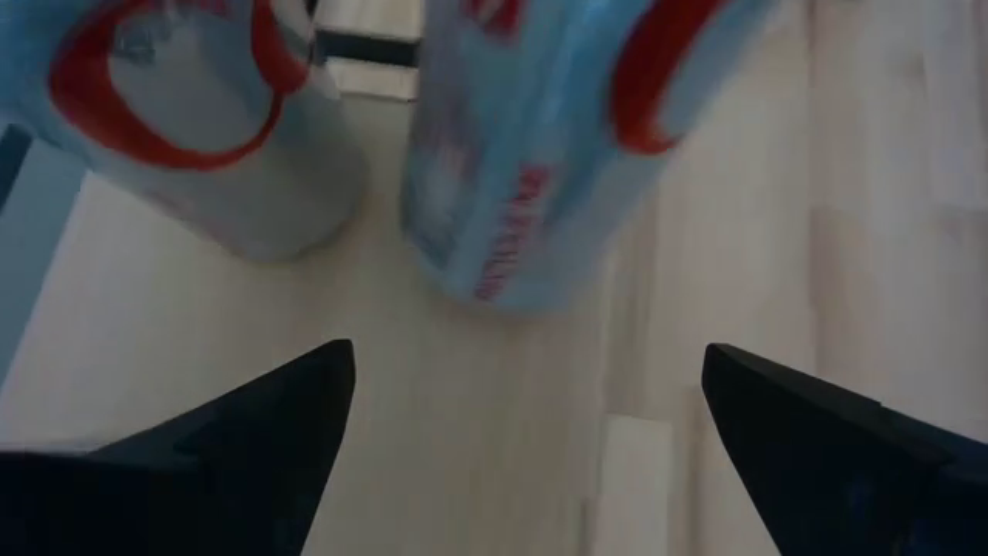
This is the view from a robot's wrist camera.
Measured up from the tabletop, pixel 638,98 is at 10.3 cm.
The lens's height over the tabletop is 17.4 cm.
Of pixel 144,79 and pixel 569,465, pixel 144,79 is higher.
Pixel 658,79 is 10.6 cm above the tabletop.
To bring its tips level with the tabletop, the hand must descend 6.4 cm.
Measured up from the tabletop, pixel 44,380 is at 0.0 cm.
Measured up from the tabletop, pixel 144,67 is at 9.9 cm.
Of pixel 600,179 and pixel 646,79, pixel 600,179 is lower.
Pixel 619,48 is 11.1 cm above the tabletop.
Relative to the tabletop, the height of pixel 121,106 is 9.3 cm.
